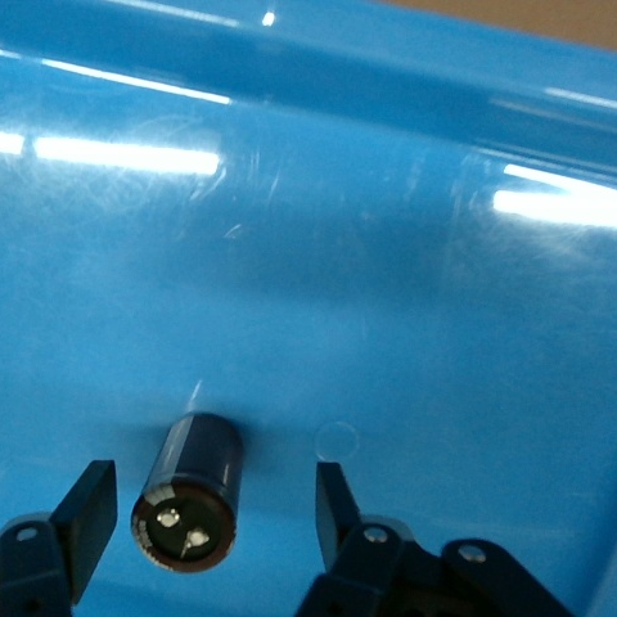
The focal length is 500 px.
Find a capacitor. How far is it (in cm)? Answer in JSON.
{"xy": [192, 491], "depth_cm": 14.0}
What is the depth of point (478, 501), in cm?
18.6
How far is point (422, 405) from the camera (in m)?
0.178
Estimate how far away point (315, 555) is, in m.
0.194
